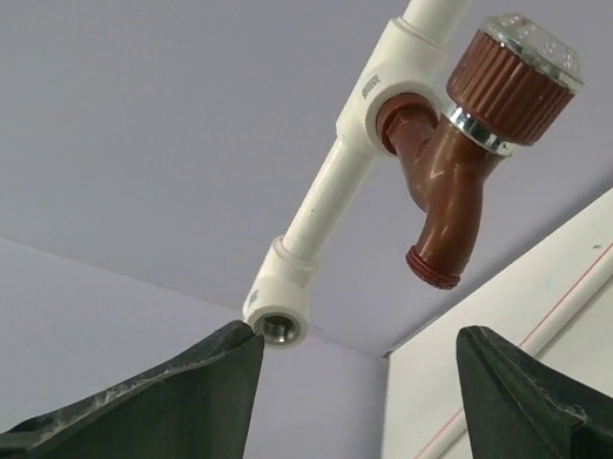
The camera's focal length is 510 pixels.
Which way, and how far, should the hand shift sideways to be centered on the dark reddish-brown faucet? right: 4.6 centimetres
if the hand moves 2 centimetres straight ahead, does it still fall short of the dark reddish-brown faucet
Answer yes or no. yes
